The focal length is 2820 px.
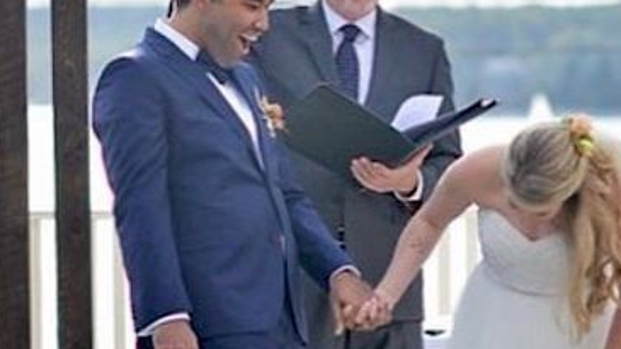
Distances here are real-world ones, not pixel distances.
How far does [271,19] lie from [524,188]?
1153mm

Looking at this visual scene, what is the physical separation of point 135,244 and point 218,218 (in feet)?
0.63

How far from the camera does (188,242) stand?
5.83m

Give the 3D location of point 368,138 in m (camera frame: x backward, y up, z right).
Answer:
(-6.15, 0.08, 0.13)

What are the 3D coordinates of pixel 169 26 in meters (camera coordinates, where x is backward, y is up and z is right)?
(-5.91, 0.31, -0.29)

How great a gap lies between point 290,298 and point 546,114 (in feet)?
3.93

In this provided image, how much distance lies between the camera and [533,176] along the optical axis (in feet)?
18.5

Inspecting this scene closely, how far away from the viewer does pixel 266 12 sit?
19.5 feet

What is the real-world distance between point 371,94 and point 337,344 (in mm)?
603

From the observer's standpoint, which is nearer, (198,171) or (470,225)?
(198,171)

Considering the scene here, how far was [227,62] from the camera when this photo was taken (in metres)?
5.92

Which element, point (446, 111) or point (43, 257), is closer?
point (446, 111)

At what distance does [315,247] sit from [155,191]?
485mm

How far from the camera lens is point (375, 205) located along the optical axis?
6.50 metres

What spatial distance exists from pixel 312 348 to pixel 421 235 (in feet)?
1.97

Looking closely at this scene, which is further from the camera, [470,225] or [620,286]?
[470,225]

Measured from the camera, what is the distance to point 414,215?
632 cm

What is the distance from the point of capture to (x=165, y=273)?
224 inches

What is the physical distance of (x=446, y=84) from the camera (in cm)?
666

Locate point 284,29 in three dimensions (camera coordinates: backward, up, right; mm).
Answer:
(-6602, 338, -60)

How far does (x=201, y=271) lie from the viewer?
5.81 m
